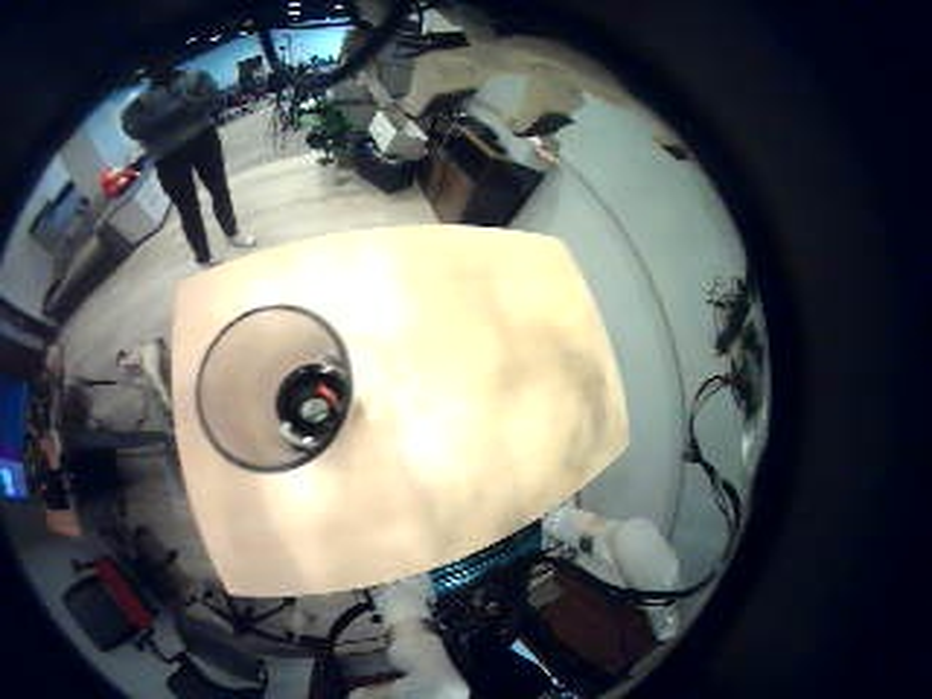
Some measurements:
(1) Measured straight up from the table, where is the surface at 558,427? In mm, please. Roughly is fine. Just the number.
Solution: 0
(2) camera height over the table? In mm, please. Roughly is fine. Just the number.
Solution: 385
